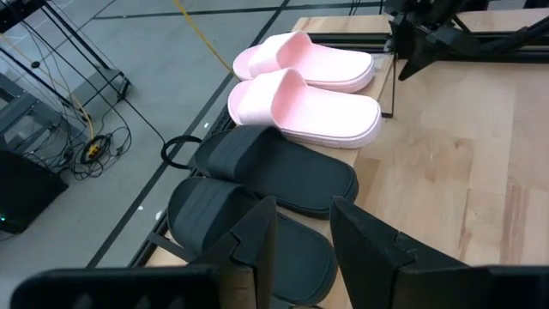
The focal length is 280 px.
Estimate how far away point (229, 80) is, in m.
2.257
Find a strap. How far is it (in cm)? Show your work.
Position in the image: (226, 160)
Edges: (211, 176), (266, 126)
Apparent span = sqrt((266 - 211)^2 + (176 - 126)^2) = 74 px
Actual span: about 9.6 cm
Distance from the camera = focal length * actual span / apparent span = 280 * 9.6 / 74 = 36.3 cm
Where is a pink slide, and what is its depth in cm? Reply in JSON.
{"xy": [336, 69], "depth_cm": 42.8}
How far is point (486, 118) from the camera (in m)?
0.514
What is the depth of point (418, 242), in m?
0.068
